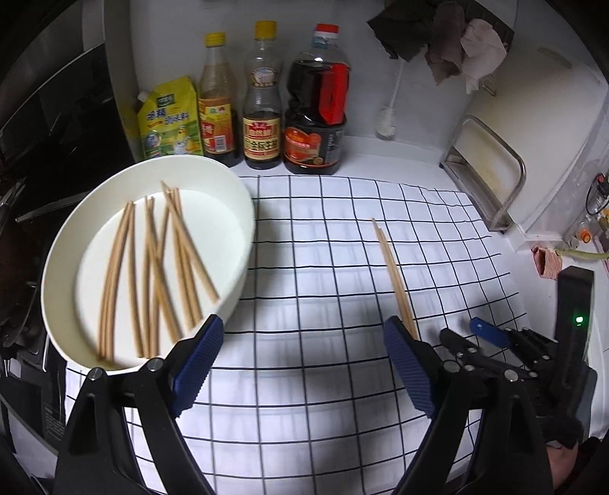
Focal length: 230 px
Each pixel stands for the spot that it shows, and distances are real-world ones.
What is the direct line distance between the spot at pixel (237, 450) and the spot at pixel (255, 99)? 43.8 cm
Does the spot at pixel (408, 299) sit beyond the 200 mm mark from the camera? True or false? true
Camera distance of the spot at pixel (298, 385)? 20.1 cm
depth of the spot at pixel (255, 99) 28.8 cm
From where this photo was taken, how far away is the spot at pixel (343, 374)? 21.1 cm
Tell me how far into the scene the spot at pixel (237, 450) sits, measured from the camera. 15.5 cm
